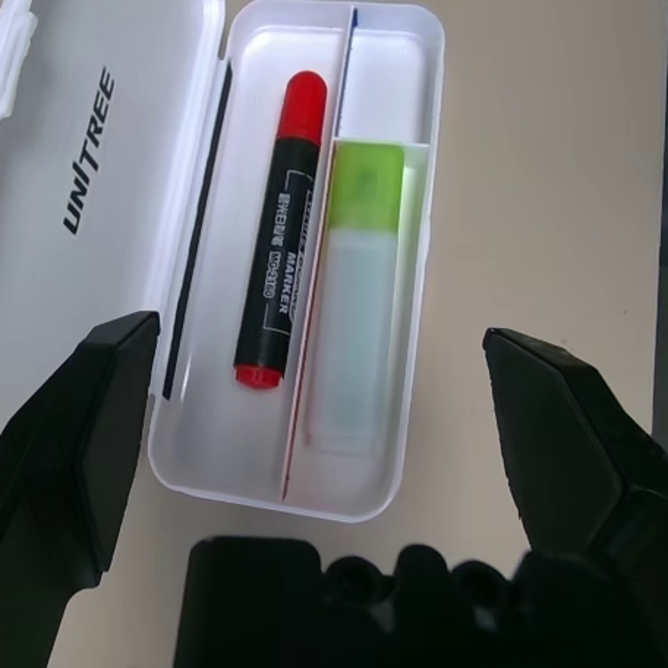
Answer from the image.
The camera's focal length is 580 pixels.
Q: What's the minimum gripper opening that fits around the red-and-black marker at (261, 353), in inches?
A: 0.7 in
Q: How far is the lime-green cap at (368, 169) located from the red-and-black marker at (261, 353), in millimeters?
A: 79 mm
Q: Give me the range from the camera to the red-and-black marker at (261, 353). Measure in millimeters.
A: 199 mm
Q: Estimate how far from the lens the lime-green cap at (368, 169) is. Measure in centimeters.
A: 21.4 cm
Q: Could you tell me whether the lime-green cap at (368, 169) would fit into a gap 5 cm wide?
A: yes
